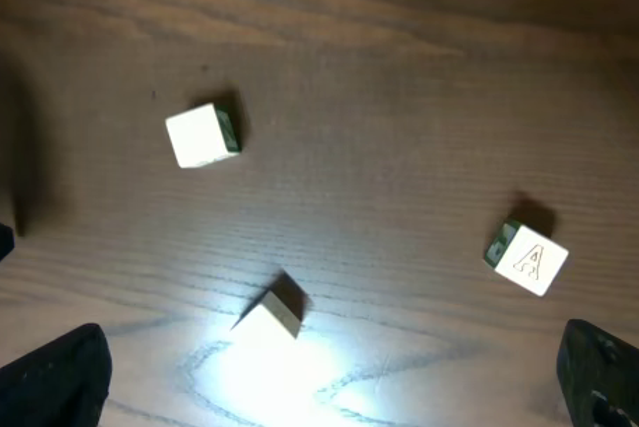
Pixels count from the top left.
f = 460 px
Question: what sideways move puts the gripper in line with the block at (526, 258)?
Answer: 111 mm to the right

Question: How far forward until the jaws are level with the block at (526, 258)?
Answer: 142 mm

